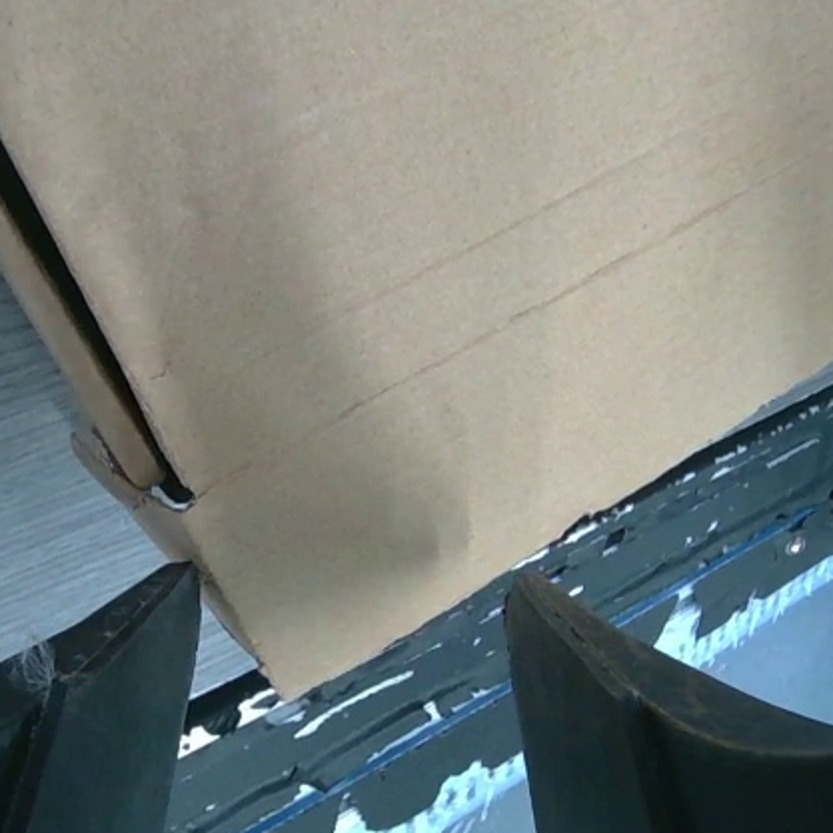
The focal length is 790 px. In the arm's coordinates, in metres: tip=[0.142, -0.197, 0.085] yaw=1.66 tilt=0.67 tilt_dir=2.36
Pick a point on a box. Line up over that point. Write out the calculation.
Box: pixel (388, 280)
Spot straight below the gripper: (345, 572)
Error right in the image ≈ 0.008 m
Error up in the image ≈ 0.055 m
Image right, in the arm's axes = (cos(yaw), sin(yaw)) = (cos(1.66), sin(1.66)) = (-0.089, 0.996)
Image up, in the arm's axes = (-sin(yaw), cos(yaw)) = (-0.996, -0.089)
Move = error right × image right + error up × image up = 0.008 × (-0.089, 0.996) + 0.055 × (-0.996, -0.089) = (-0.055, 0.003) m
New position = tip + move = (0.142, -0.197) + (-0.055, 0.003) = (0.087, -0.194) m
Distance to move = √((-0.055)² + 0.003²) = 0.055 m
Lined up before moving (within 0.02 m)? 0.055 ≥ 0.02, so no
